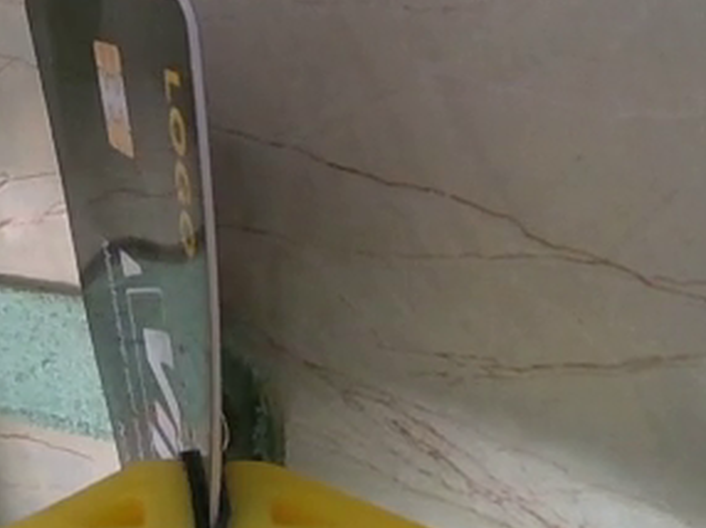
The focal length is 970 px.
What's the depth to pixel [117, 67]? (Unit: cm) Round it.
roughly 10 cm

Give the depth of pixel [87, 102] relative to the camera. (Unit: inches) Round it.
roughly 4 in

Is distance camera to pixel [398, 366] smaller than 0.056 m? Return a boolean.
false

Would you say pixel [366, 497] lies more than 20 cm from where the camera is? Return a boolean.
false

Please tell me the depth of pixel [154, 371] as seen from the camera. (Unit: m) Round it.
roughly 0.11 m

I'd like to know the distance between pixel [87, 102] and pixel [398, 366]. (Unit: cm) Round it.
roughly 4 cm

